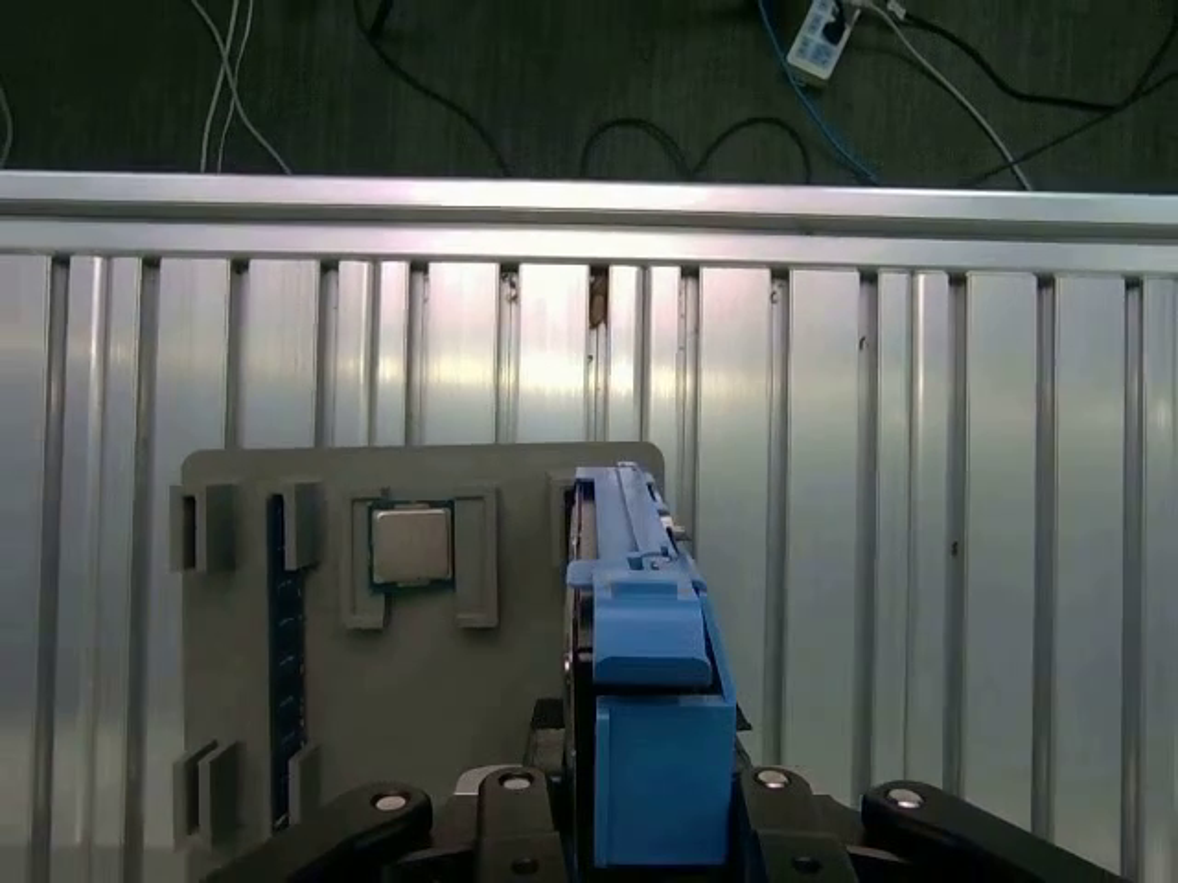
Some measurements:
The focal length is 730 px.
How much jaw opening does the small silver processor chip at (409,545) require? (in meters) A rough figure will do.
0.03m.
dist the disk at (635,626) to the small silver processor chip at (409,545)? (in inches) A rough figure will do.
8in.
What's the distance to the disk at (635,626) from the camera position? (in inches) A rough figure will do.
4in.
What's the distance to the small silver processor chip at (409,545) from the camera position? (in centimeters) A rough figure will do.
30cm.
